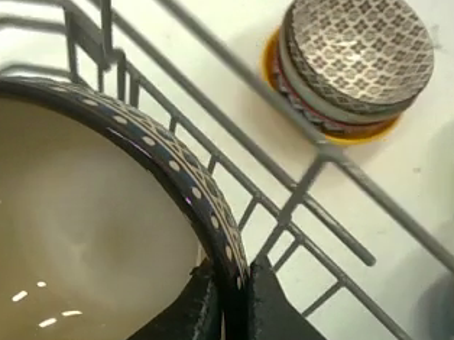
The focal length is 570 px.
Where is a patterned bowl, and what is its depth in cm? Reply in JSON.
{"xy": [360, 45], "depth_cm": 43.0}
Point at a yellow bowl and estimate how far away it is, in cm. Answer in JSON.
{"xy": [382, 132], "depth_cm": 45.5}
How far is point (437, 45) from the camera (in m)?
0.579
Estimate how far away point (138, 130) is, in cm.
11.9
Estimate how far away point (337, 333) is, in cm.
42.4
